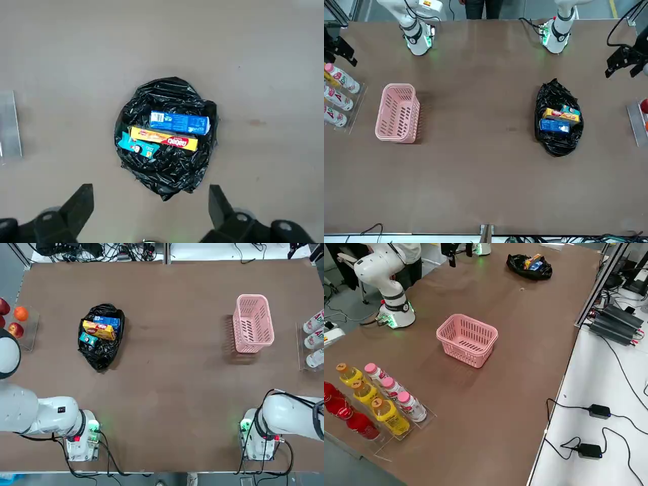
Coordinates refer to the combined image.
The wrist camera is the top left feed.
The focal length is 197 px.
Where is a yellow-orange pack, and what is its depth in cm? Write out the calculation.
Location: (163, 138)
Edges: (129, 131), (196, 144)
Apparent size = √((196 - 129)² + (144 - 131)²) = 68 px
Physical size ≈ 20.4 cm
Depth = focal length · physical size / apparent size = 197 · 20.4 / 68 = 59.1 cm
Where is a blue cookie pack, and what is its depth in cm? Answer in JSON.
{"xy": [179, 123], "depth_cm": 60.8}
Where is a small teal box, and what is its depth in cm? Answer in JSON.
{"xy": [138, 145], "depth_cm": 65.0}
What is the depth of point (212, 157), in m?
0.689
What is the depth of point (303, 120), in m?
0.665
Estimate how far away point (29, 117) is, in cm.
67.0
